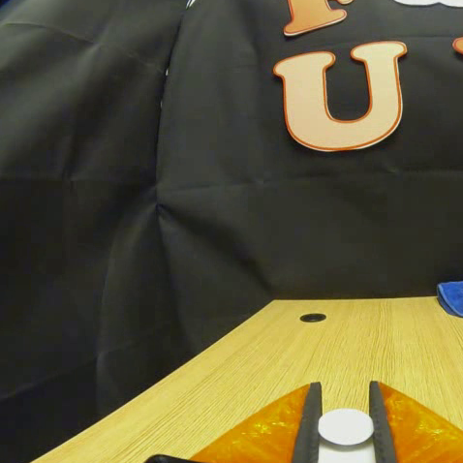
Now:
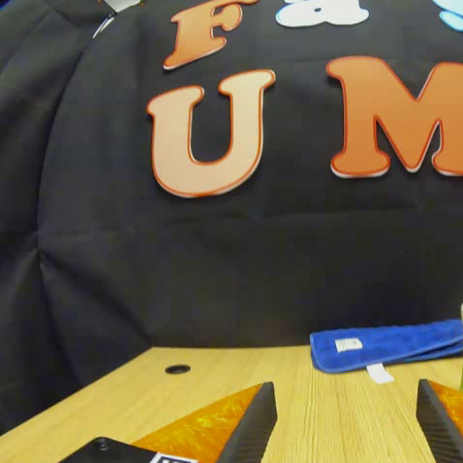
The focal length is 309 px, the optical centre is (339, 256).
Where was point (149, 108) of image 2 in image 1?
[276, 69]
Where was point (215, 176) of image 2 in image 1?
[356, 133]
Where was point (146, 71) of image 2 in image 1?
[262, 37]
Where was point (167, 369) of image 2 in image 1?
[301, 318]
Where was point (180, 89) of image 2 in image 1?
[309, 54]
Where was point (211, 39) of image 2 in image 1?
[329, 10]
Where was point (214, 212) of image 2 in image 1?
[354, 166]
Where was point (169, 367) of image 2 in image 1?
[303, 316]
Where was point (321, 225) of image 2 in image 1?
[456, 183]
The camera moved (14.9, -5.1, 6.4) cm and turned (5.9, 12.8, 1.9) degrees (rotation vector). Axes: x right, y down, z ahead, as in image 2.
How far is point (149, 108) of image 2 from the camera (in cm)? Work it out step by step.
Match in image 1: (276, 69)
Lens distortion: too large to triangulate
Estimated depth ≈ 60.0 cm
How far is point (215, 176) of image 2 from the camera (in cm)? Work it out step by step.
Match in image 1: (356, 133)
Lens distortion: too large to triangulate
Estimated depth ≈ 63.0 cm
